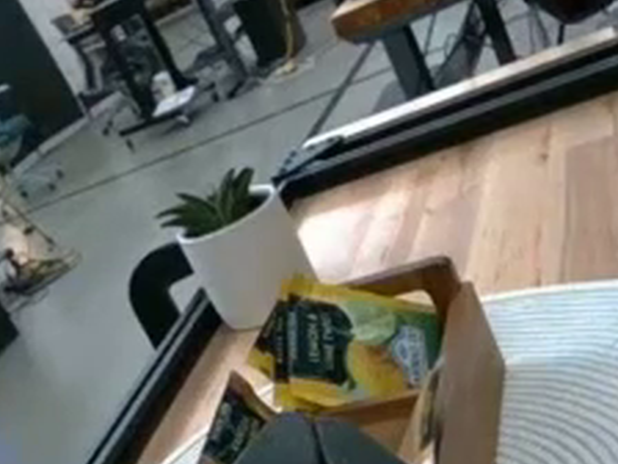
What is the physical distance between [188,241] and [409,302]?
215 millimetres

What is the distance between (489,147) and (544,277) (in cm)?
23.4

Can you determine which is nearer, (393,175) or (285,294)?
(285,294)

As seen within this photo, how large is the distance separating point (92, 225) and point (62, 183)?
0.658 m

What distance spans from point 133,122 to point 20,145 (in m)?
0.682

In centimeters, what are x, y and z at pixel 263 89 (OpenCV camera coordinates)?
(-26.4, -77.1, 499.7)

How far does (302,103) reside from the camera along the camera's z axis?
169.91 inches

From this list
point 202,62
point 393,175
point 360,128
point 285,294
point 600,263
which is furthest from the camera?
point 202,62

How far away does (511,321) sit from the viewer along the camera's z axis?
0.462 m

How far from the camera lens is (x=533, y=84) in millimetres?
760

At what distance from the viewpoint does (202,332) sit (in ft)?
2.037

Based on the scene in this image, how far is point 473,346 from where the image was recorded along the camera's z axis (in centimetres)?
40.8

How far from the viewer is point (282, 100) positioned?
4.556 m

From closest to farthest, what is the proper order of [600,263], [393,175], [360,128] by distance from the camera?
[600,263] → [393,175] → [360,128]

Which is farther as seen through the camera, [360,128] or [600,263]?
[360,128]

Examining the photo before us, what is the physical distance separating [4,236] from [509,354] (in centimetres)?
444.1

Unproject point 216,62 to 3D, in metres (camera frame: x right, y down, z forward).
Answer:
(-0.574, -1.016, 5.490)

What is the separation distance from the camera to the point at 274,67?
5.272 metres

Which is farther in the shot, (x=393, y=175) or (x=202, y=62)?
(x=202, y=62)

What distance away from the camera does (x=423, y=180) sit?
28.03 inches

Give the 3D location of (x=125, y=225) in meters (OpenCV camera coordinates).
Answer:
(-0.917, -0.030, 4.399)

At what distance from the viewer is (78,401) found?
9.692ft

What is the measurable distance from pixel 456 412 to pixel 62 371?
3.129 metres
